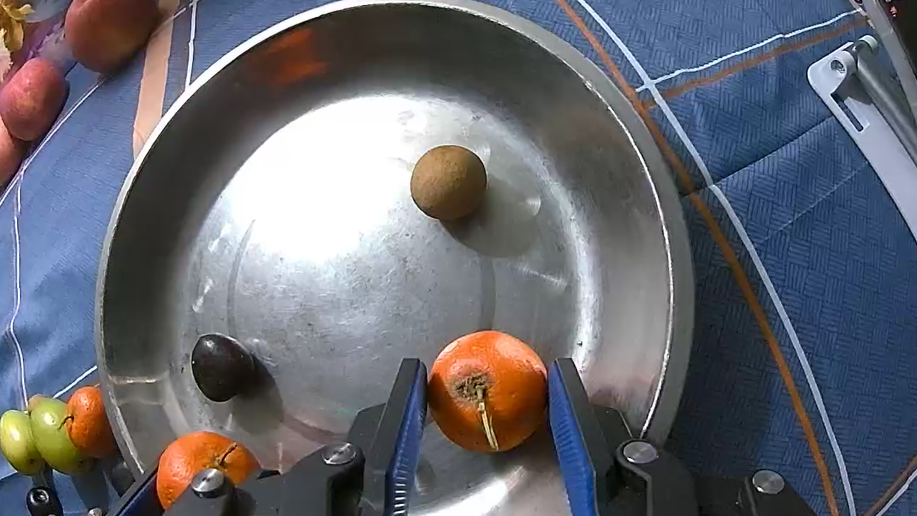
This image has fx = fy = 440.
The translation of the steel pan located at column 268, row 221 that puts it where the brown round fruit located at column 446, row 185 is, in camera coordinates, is 7.8 centimetres to the right, 0.8 centimetres up and 3.0 centimetres back.
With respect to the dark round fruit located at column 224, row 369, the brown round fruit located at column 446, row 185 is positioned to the right in the frame.
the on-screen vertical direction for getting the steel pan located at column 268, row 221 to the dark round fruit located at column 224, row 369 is down
